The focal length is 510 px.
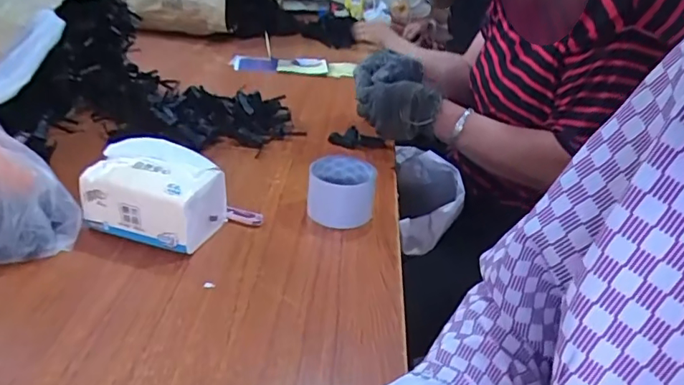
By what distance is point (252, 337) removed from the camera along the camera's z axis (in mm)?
468

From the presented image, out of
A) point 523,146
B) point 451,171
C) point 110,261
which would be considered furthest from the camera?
point 451,171

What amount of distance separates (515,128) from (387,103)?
19.6cm

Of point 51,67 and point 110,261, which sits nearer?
point 110,261

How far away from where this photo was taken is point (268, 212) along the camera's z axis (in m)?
0.643

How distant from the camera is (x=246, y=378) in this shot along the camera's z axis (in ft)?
1.406

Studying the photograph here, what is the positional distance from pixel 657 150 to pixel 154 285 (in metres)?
0.443

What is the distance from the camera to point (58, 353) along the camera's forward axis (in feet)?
1.406

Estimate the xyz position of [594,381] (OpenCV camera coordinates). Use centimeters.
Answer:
(11.6, 8.7, 23.8)

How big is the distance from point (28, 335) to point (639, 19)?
0.751 m

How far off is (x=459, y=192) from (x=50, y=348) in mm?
633

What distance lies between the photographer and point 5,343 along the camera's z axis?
0.438 metres

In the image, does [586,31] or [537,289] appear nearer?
[537,289]

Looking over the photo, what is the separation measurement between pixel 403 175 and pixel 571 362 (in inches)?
30.28

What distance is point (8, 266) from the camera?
1.666ft

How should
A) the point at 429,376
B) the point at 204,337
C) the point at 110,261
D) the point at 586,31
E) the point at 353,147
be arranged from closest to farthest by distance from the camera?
the point at 429,376, the point at 204,337, the point at 110,261, the point at 586,31, the point at 353,147

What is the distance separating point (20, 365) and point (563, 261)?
0.418m

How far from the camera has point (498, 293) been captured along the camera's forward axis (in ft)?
1.112

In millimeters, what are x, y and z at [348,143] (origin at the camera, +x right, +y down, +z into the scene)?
(11, -81, 852)

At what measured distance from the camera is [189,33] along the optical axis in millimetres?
1464

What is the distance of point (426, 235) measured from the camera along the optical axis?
825 millimetres

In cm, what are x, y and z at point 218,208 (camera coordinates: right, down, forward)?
(-14.2, 1.9, 59.3)

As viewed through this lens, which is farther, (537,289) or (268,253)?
(268,253)
